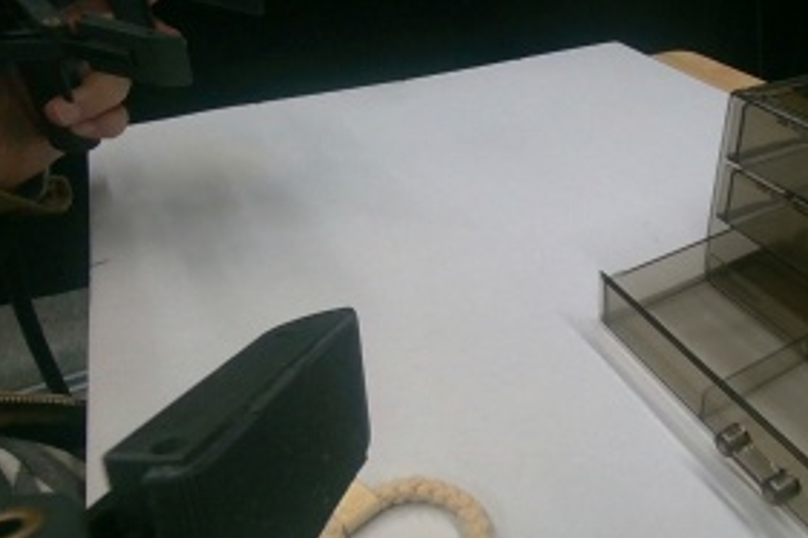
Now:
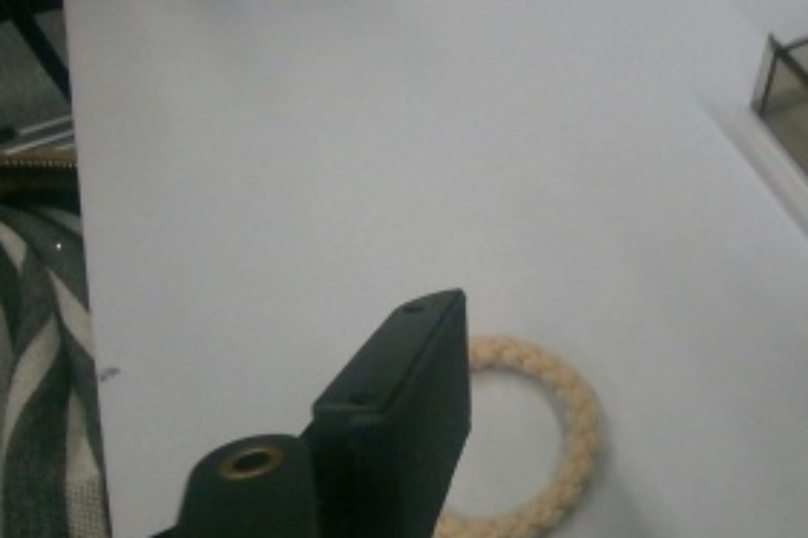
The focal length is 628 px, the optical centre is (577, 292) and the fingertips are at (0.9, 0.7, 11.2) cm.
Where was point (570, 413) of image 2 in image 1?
[467, 525]
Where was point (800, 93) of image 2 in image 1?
[628, 308]
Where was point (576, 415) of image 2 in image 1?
[471, 525]
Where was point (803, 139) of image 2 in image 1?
[639, 339]
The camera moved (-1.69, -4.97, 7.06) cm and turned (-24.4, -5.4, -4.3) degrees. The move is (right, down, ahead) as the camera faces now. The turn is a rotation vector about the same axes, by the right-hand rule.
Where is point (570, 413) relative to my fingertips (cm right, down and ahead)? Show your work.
Match in image 1: (467, 525)
Lens distortion: small
Corrected for the turn = (467, 525) rotated by (24.4, 5.4, 4.3) degrees = (526, 241)
Parallax in y = 241 - 413 = -172 px
Pixels from centre = 241 - 292 = -51 px
Depth = (focal length × move down - pixels from centre × move ahead) / parallax = (628 × (-4.97) - (-51) × 7.06) / (-172) = (-3121.16 - (-360.06)) / (-172) = -2761.1 / (-172) = 16.1 cm
Right of the camera = (x - centre x) × depth / focal length = (570 - 577) × 16.1 / 628 = -0.2 cm
Down from the camera = (y - centre y) × depth / focal length = (413 - 292) × 16.1 / 628 = 3.1 cm
From the fingertips = (right, down, depth) - fingertips = (-0.2, 3.1, 16.1) - (0.9, 0.7, 11.2) = (-1.1, 2.4, 4.9) cm
Would the fingertips close on that exact spot? no
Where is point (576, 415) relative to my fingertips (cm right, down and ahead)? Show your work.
Match in image 1: (471, 525)
Lens distortion: small
Corrected for the turn = (471, 525) rotated by (24.4, 5.4, 4.3) degrees = (530, 241)
Parallax in y = 241 - 415 = -174 px
Pixels from centre = 241 - 292 = -51 px
Depth = (focal length × move down - pixels from centre × move ahead) / parallax = (628 × (-4.97) - (-51) × 7.06) / (-174) = (-3121.16 - (-360.06)) / (-174) = -2761.1 / (-174) = 15.9 cm
Right of the camera = (x - centre x) × depth / focal length = (576 - 577) × 15.9 / 628 = 0.0 cm
Down from the camera = (y - centre y) × depth / focal length = (415 - 292) × 15.9 / 628 = 3.1 cm
From the fingertips = (right, down, depth) - fingertips = (0.0, 3.1, 15.9) - (0.9, 0.7, 11.2) = (-0.9, 2.4, 4.7) cm
Would the fingertips close on that exact spot? no
